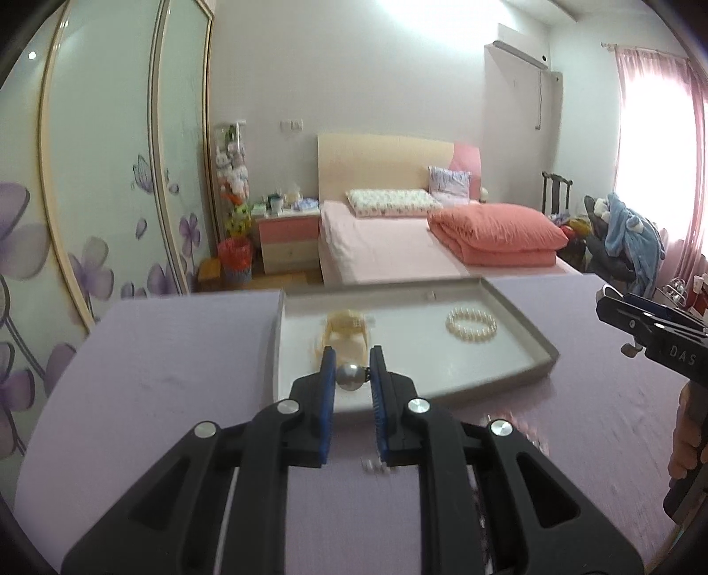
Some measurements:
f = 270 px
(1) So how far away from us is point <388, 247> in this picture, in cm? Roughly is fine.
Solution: 141 centimeters
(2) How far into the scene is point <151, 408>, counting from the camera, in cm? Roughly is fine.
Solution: 22 centimeters
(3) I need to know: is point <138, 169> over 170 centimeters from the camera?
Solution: No
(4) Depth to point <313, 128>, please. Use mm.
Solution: 1881 millimeters
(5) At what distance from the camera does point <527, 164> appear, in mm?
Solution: 2322 millimeters
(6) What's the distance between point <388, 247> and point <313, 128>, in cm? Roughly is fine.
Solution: 126 centimeters
